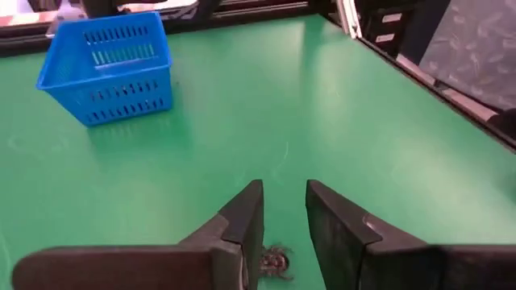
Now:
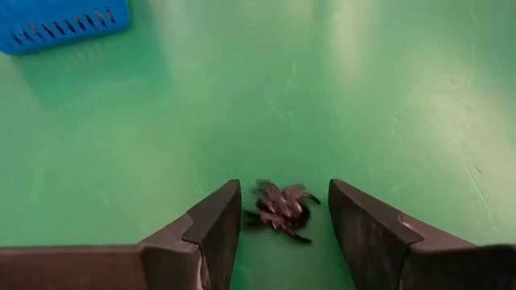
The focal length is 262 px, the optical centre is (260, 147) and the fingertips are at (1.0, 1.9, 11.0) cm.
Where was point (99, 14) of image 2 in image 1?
[154, 101]
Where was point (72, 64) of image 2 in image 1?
[131, 135]
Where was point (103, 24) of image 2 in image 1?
[155, 107]
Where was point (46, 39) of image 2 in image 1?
[114, 116]
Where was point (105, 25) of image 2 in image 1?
[156, 107]
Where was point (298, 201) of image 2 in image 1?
[281, 254]
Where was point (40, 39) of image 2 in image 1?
[111, 116]
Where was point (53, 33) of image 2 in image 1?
[120, 112]
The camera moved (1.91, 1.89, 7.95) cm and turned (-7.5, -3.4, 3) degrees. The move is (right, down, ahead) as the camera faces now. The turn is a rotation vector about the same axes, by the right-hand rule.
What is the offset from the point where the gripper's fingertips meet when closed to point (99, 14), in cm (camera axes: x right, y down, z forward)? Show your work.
Match in image 1: (154, 101)
Lens distortion: small
Corrected for the turn = (154, 101) rotated by (7.5, 3.4, -3) degrees = (166, 71)
Disparity in x = 166 - 99 = 67 px
Pixels from centre = 166 - 260 = -94 px
Depth = (focal length * move right - pixels from centre * move ahead) / disparity = (262 * 1.91 - (-94) * 7.95) / 67 = (500.42 - (-747.3)) / 67 = 1247.72 / 67 = 18.6 cm
Right of the camera ≈ -11.6 cm
Down from the camera ≈ -9.5 cm
From the fingertips = (right, down, depth) - fingertips = (-11.6, -9.5, 18.6) - (1.0, 1.9, 11.0) = (-12.6, -11.4, 7.6) cm
Between the fingers? no
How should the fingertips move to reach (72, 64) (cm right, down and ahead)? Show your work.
Match in image 1: (131, 135)
Lens distortion: small
Corrected for the turn = (131, 135) rotated by (7.5, 3.4, -3) degrees = (147, 107)
Disparity in x = 147 - 72 = 75 px
Pixels from centre = 147 - 260 = -113 px
Depth = (focal length * move right - pixels from centre * move ahead) / disparity = (262 * 1.91 - (-113) * 7.95) / 75 = (500.42 - (-898.35)) / 75 = 1398.77 / 75 = 18.7 cm
Right of the camera ≈ -13.6 cm
Down from the camera ≈ -6.0 cm
From the fingertips = (right, down, depth) - fingertips = (-13.6, -6.0, 18.7) - (1.0, 1.9, 11.0) = (-14.6, -7.9, 7.7) cm
Between the fingers? no
